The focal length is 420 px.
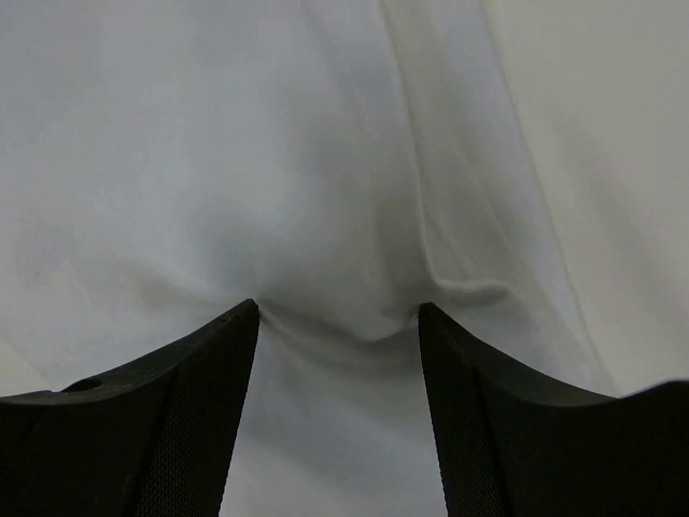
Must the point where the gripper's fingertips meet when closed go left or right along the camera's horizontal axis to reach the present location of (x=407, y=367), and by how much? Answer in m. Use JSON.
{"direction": "right", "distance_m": 0.027}

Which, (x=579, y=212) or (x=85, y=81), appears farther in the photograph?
(x=579, y=212)

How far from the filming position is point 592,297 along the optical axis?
6.55 inches

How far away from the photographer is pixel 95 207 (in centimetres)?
14.3

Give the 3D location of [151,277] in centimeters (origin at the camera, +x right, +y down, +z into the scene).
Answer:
(-7.3, 0.8, 15.1)

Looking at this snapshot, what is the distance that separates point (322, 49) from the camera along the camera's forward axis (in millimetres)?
132

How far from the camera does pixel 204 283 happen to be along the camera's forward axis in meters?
0.15

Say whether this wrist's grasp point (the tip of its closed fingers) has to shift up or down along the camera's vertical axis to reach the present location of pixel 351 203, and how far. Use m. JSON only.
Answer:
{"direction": "up", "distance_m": 0.037}

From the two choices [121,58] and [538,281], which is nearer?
[121,58]

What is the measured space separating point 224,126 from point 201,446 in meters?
0.10

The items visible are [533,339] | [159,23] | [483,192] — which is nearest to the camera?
[159,23]

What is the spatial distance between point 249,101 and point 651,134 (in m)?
0.14

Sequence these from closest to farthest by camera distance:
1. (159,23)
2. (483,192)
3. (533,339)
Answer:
(159,23) < (483,192) < (533,339)

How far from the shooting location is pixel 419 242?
5.97 inches

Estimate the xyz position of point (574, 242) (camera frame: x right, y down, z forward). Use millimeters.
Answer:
(83, -5, 158)

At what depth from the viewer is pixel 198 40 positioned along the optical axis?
129 millimetres

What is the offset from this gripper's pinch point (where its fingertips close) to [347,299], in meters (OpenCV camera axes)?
(0.003, -0.003, 0.008)

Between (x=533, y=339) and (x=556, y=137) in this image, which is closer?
(x=556, y=137)

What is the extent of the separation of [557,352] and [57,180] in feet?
0.65

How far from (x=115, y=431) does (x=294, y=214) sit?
0.10 metres

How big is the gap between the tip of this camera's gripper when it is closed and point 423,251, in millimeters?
37

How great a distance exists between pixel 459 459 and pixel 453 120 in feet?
0.34

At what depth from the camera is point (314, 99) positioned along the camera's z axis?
13.6cm

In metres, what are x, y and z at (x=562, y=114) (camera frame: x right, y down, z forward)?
(0.071, -0.048, 0.143)

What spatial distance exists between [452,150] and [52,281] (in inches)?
5.86

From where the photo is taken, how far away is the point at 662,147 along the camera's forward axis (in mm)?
149

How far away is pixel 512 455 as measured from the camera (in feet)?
0.20
